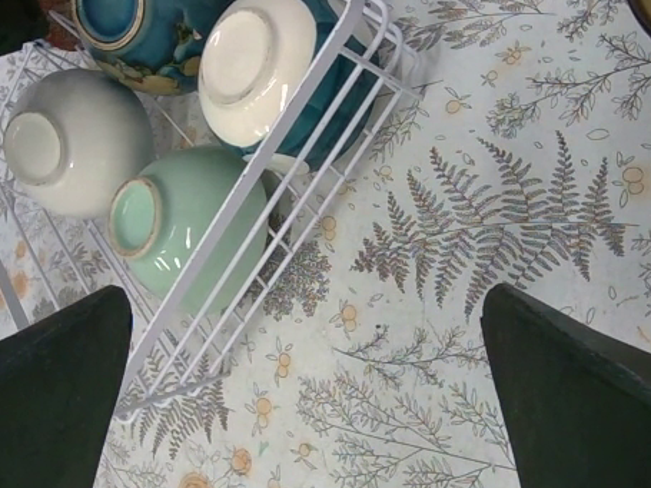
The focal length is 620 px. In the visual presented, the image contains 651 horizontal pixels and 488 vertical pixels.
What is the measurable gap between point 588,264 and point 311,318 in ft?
0.577

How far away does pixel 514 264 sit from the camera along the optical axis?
0.330m

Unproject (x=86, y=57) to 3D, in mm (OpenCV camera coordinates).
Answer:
(-240, -187, 607)

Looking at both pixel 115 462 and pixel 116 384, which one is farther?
pixel 115 462

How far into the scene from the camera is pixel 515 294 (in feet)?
0.441

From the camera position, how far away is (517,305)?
129mm

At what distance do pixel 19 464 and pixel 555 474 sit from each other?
88 millimetres

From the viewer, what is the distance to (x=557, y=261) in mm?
317

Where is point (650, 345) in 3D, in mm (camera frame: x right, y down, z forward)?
(149, 47, 288)

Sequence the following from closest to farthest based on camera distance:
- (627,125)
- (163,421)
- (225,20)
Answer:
1. (627,125)
2. (225,20)
3. (163,421)

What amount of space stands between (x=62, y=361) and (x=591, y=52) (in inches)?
11.83

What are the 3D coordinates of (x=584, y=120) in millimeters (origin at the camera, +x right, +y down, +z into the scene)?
(131, -63, 314)

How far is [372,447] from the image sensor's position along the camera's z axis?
371 mm

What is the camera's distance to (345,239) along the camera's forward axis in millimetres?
397

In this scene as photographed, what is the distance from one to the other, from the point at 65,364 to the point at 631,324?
0.869ft

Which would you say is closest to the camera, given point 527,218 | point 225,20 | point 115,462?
point 527,218

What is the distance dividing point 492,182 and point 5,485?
295 millimetres

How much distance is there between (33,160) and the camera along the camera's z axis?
1.417ft

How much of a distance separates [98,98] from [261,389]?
0.238 m

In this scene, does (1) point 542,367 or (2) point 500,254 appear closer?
(1) point 542,367

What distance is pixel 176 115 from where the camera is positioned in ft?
1.678

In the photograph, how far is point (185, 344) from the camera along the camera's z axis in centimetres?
47.7

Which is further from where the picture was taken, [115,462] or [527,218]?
[115,462]
